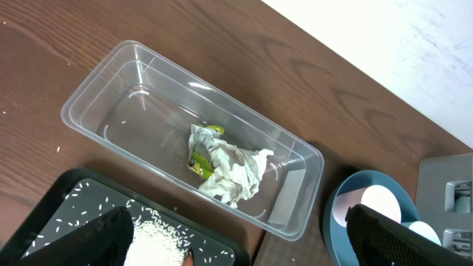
How far must you still advance to be level with the light-blue cup? [cm] Answer in JSON.
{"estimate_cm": 29.0}
Compute the lateral displacement of the light-blue cup from the center of the fingertips. [cm] Answer in JSON. Count right as positive.
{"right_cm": 23.5}
